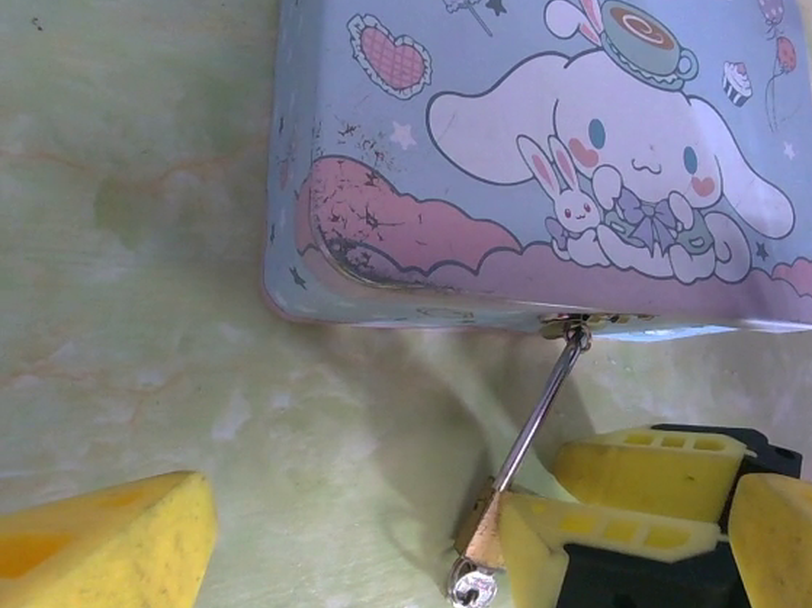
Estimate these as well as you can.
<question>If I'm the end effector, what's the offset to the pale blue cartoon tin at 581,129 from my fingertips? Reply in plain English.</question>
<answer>Relative to the gripper's fingertips, the pale blue cartoon tin at 581,129 is positioned 2.7 cm right, 3.7 cm up and 7.7 cm forward.</answer>
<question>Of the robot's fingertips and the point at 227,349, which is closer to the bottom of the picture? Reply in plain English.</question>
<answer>The robot's fingertips are nearer the bottom of the picture than the point at 227,349.</answer>
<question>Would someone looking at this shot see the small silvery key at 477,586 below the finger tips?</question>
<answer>Yes.</answer>
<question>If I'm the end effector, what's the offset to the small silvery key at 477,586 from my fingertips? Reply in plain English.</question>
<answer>Relative to the gripper's fingertips, the small silvery key at 477,586 is positioned 0.2 cm right, 10.3 cm down and 4.6 cm forward.</answer>
